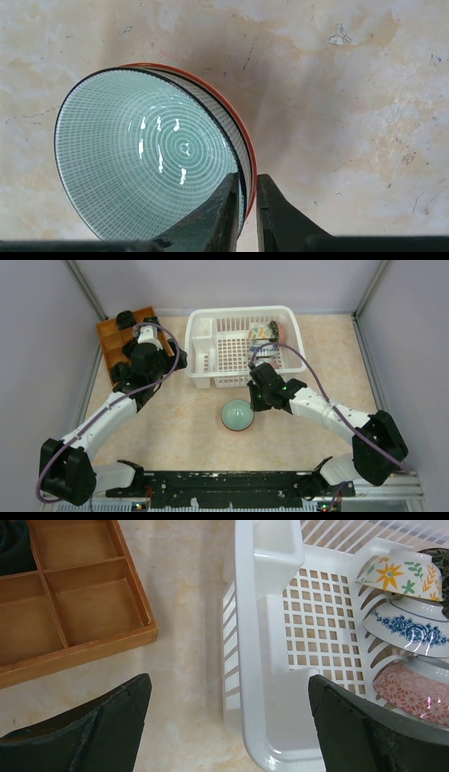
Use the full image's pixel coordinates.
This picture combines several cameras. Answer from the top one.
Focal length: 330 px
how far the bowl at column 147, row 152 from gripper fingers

8.0 centimetres

